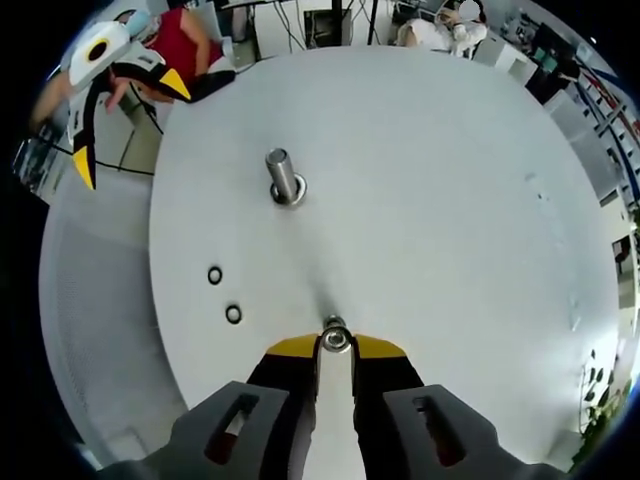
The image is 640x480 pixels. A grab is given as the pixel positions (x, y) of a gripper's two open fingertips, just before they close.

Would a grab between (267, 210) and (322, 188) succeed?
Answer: No

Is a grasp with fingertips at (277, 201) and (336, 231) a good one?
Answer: No

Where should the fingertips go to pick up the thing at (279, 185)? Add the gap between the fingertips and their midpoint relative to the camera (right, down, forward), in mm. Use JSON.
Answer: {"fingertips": [[263, 186], [306, 171]], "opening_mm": 41, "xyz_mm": [-38, -58, 180]}

